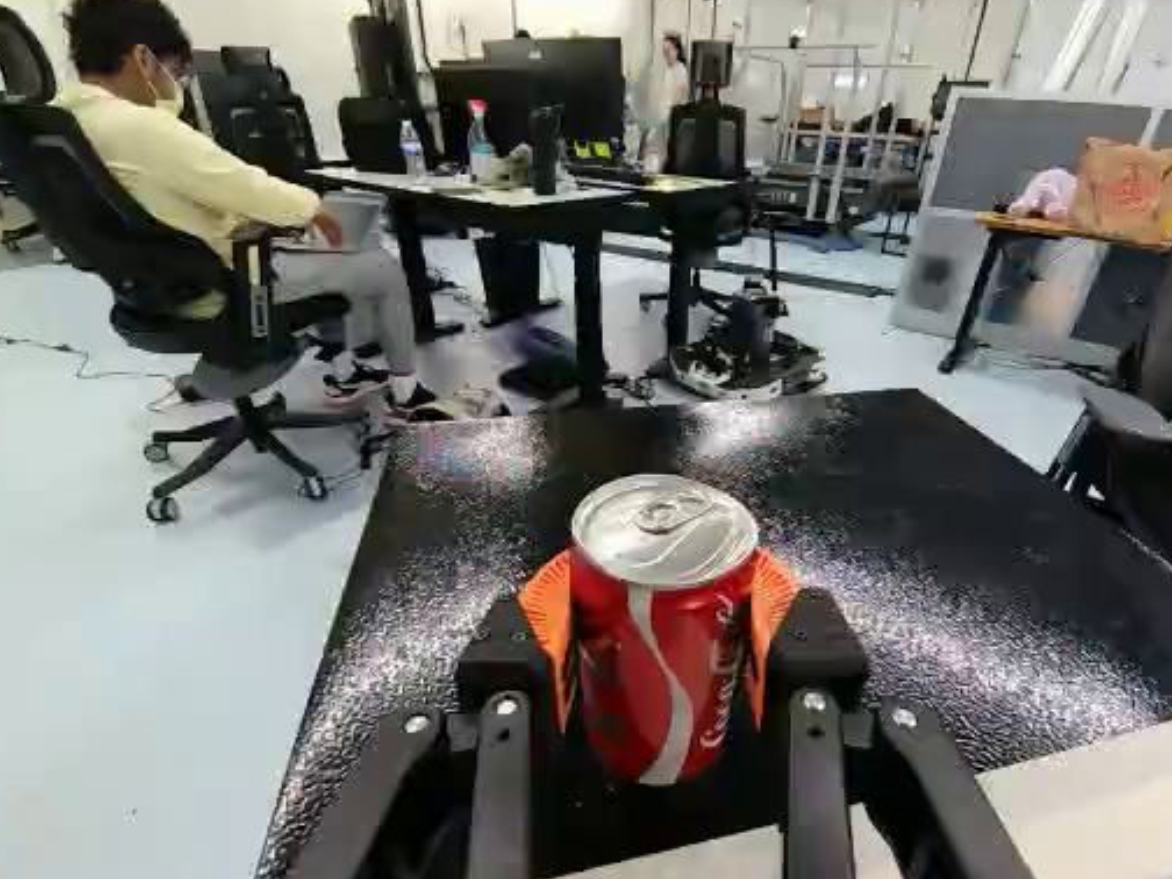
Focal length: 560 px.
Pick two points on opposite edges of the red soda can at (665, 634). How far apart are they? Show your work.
True span ≈ 10.7 cm
Edges: (665, 477), (665, 784)
Span in pixels = 784 - 477 = 307 px
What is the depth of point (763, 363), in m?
2.386
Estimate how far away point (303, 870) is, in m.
0.091
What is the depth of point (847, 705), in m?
0.130
